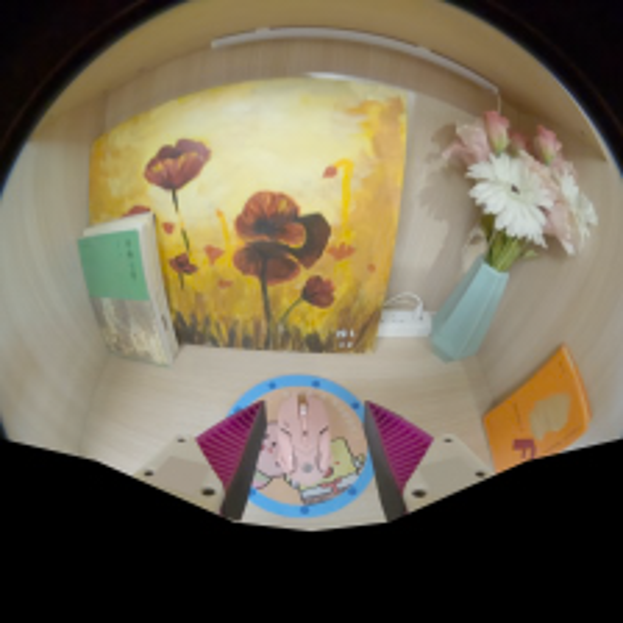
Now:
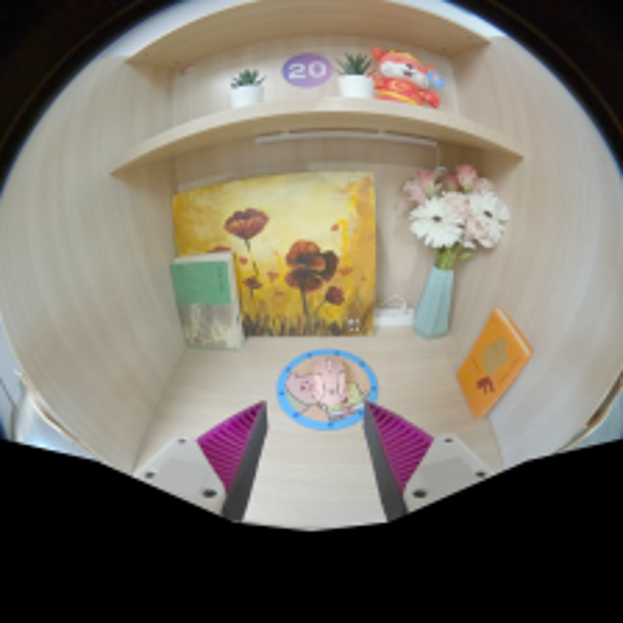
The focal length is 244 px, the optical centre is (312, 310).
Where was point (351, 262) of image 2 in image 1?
[353, 237]
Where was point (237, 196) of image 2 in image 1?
[168, 122]
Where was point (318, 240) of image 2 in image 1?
[297, 193]
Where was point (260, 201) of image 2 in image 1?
[200, 126]
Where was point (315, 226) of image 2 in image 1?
[294, 168]
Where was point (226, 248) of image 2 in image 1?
[145, 209]
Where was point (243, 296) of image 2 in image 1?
[170, 285]
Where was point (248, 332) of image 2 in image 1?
[183, 338]
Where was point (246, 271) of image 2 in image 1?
[172, 244]
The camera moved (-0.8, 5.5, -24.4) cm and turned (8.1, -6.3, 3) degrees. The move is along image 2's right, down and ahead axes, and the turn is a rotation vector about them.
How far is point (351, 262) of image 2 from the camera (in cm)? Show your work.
In image 1: (353, 237)
Lens distortion: small
Without the rotation = (353, 237) rotated by (-8.1, 6.3, -3) degrees = (376, 269)
Disparity in x = 376 - 351 = 25 px
Pixels from centre = 376 - 312 = 64 px
Depth = (focal length × move right - pixels from centre × move ahead) / disparity = (244 × (-0.8) - 64 × (-24.4)) / 25 = (-195.2 - (-1561.6)) / 25 = 1366.4 / 25 = 54.7 cm
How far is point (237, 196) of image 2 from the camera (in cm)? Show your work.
In image 1: (168, 122)
Lens distortion: too large to triangulate
Estimated depth ≈ 49.4 cm
